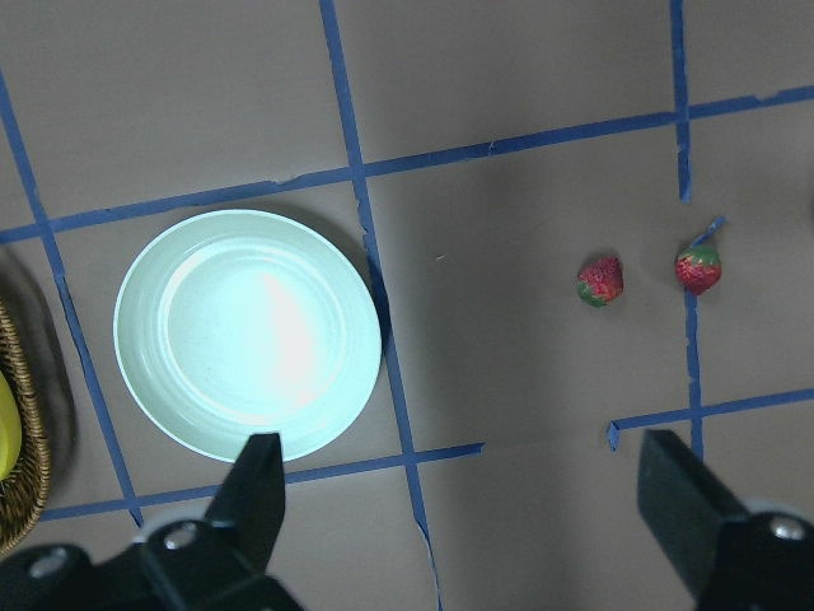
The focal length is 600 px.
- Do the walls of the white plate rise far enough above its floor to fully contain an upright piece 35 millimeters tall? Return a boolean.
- false
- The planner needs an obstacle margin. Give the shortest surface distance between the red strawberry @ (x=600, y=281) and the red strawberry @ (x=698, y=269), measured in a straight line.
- approx. 40 millimeters
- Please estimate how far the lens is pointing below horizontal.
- approx. 75°
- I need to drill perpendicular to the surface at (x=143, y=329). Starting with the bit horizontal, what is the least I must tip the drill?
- approx. 62°
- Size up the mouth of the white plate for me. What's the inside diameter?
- approx. 186 millimeters
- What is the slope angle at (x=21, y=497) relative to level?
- approx. 30°
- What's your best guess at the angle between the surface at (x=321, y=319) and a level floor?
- approx. 6°
